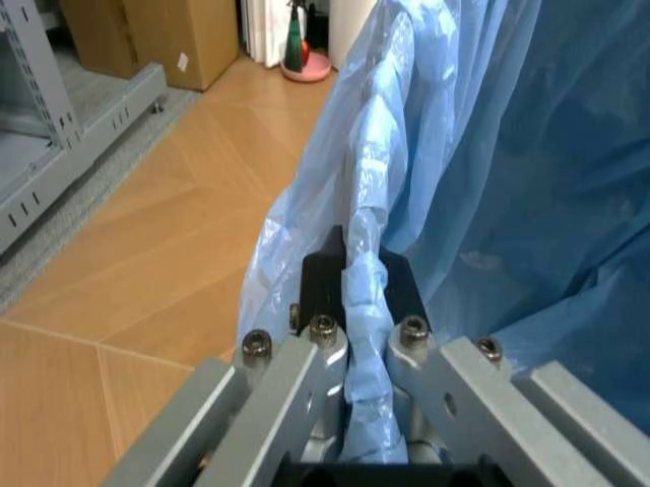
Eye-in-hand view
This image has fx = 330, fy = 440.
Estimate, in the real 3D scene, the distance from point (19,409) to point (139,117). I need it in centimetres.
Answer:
72.7 cm.
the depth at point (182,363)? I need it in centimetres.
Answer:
55.2 cm.
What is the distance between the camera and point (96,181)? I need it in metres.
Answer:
0.821 m.
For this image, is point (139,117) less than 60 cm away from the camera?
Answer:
No.
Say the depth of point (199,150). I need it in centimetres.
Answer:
94.5 cm.
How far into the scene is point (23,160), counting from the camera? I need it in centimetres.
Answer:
69.2 cm.
